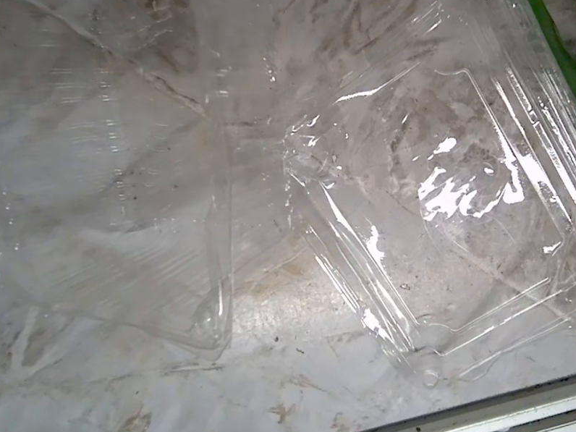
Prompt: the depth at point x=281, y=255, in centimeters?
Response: It's roughly 27.1 centimeters from the lens.

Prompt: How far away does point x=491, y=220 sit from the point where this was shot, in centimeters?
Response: Depth: 26.7 centimeters.

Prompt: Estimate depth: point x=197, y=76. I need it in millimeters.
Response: 251 millimeters, roughly.

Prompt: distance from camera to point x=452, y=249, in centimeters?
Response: About 27.1 centimeters.

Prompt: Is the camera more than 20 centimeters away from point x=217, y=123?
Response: Yes.

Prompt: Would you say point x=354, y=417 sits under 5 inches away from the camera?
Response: No.

